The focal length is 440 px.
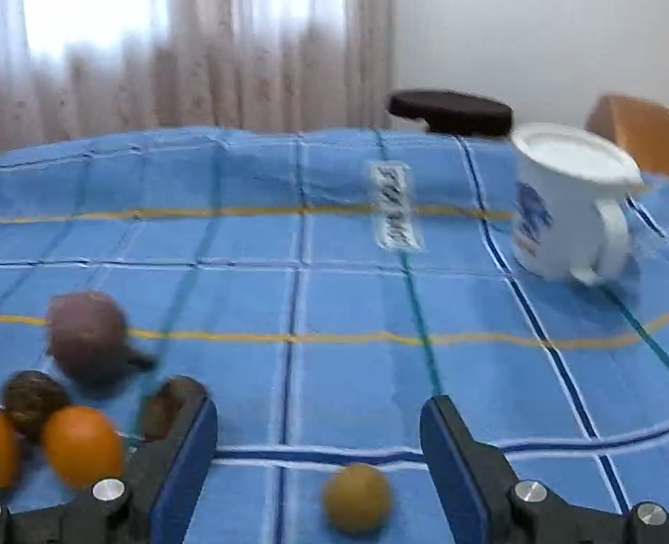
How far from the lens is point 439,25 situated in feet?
6.970

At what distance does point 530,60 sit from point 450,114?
691mm

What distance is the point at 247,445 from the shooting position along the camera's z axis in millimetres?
182

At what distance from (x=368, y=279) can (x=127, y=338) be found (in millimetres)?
161

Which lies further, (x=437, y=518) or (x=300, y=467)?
(x=300, y=467)

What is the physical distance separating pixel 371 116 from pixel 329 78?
0.435 meters

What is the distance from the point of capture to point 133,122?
4.048 feet

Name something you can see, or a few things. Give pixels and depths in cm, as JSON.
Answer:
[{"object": "white mug", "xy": [568, 206], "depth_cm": 26.4}, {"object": "table", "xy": [383, 299], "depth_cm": 27.9}, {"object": "small tan fruit", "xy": [358, 499], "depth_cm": 14.3}, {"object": "oranges", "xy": [83, 445], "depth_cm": 14.5}]

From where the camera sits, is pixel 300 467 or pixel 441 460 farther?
pixel 300 467

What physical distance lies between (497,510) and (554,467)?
5.09 inches

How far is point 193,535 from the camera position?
142 millimetres

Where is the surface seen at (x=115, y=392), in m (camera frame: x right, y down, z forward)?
(-0.116, 0.063, 0.206)

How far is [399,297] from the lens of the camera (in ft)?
0.924

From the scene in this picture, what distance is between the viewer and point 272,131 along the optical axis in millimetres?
1759

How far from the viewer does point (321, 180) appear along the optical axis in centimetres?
37.6

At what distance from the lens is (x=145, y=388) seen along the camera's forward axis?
211 millimetres

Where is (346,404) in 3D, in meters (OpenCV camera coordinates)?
(0.006, 0.063, 0.203)
